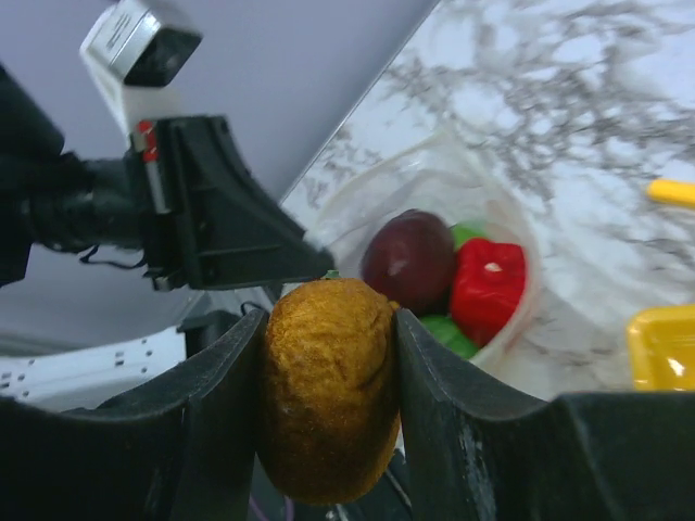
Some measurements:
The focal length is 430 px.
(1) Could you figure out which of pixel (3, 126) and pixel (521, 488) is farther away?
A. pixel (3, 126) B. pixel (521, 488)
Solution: A.
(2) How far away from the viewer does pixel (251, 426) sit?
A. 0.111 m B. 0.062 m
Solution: A.
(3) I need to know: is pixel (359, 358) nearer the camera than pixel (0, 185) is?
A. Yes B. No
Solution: A.
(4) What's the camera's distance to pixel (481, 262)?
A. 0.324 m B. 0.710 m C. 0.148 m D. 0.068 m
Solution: A.
